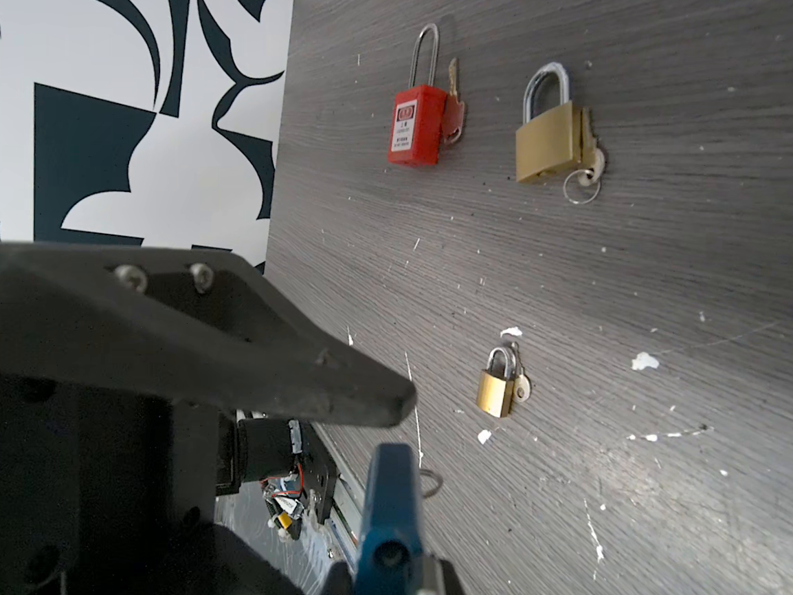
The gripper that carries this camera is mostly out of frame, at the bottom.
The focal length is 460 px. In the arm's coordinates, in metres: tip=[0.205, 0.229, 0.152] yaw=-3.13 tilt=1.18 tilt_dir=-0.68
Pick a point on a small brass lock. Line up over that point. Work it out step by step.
Small brass lock: at (495, 382)
Where the gripper would land: (735, 506)
Gap right in the image ≈ -0.106 m
Gap up in the image ≈ 0.043 m
Image right, in the arm's axes = (cos(yaw), sin(yaw)) = (cos(-3.13), sin(-3.13)) = (-1.000, -0.012)
Image up, in the arm's axes = (-sin(yaw), cos(yaw)) = (0.012, -1.000)
Move = gap right · image right + gap up · image up = -0.106 · (-1.000, -0.012) + 0.043 · (0.012, -1.000) = (0.107, -0.042) m
New position = tip + move = (0.205, 0.229) + (0.107, -0.042) = (0.312, 0.187) m
Length of the move = √(0.107² + (-0.042)²) = 0.115 m
Already lined up (within 0.02 m)? 0.115 ≥ 0.02, so no
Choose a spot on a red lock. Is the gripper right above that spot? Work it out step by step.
Red lock: at (417, 110)
Where the gripper would land: (735, 506)
Gap right in the image ≈ -0.151 m
Gap up in the image ≈ 0.214 m
Image right, in the arm's axes = (cos(yaw), sin(yaw)) = (cos(-3.13), sin(-3.13)) = (-1.000, -0.012)
Image up, in the arm's axes = (-sin(yaw), cos(yaw)) = (0.012, -1.000)
Move = gap right · image right + gap up · image up = -0.151 · (-1.000, -0.012) + 0.214 · (0.012, -1.000) = (0.154, -0.212) m
New position = tip + move = (0.205, 0.229) + (0.154, -0.212) = (0.359, 0.017) m
Length of the move = √(0.154² + (-0.212)²) = 0.262 m
Lined up (within 0.02 m)? 0.262 ≥ 0.02, so no
